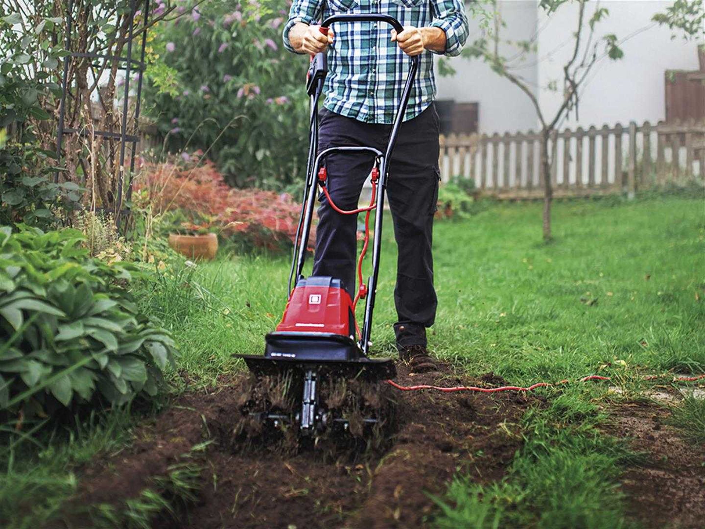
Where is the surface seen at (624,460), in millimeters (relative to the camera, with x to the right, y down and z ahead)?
(915, 659, 2719)

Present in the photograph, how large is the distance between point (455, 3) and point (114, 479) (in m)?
2.39

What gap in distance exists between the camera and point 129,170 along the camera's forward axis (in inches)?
187

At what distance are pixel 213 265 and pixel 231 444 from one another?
9.64ft

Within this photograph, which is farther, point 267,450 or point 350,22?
point 350,22

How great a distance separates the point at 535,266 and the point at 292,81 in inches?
138

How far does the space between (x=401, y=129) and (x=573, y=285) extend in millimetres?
2950

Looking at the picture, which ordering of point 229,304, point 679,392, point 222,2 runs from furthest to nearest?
point 222,2, point 229,304, point 679,392

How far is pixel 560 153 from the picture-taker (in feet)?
38.2

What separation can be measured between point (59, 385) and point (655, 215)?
8252 millimetres

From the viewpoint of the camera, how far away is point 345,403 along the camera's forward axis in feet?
8.39

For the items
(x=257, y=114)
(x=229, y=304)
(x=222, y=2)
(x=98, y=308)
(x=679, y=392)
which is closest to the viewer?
(x=98, y=308)

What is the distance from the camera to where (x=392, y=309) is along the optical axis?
499 cm

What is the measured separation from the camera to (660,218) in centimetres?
895

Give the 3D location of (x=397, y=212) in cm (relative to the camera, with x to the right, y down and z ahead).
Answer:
(20, -24, 365)

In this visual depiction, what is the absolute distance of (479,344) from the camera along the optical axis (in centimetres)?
423

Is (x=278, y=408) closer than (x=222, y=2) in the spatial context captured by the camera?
Yes

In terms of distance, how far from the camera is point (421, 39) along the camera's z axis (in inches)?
123

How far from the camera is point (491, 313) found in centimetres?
495

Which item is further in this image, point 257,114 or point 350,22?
point 257,114

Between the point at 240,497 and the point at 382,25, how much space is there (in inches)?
83.2

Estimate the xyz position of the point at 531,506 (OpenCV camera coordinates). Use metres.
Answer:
(0.49, 0.66, 2.20)

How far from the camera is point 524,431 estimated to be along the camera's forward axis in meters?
2.82
